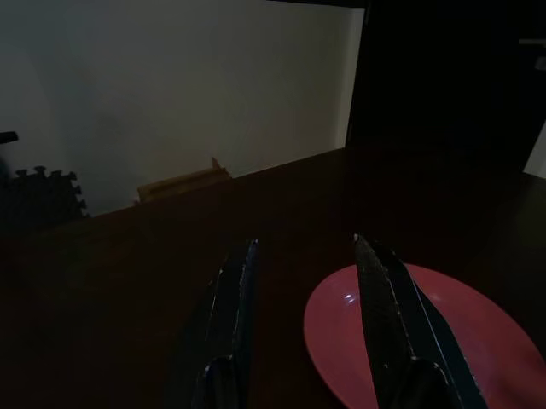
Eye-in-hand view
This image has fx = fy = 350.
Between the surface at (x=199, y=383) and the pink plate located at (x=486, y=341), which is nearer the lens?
surface at (x=199, y=383)

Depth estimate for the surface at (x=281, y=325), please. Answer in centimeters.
31.9

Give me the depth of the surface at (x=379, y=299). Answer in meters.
0.085

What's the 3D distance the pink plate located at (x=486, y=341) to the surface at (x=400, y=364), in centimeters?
31.5

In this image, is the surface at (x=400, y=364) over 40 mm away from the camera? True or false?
True.

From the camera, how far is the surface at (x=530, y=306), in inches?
14.1

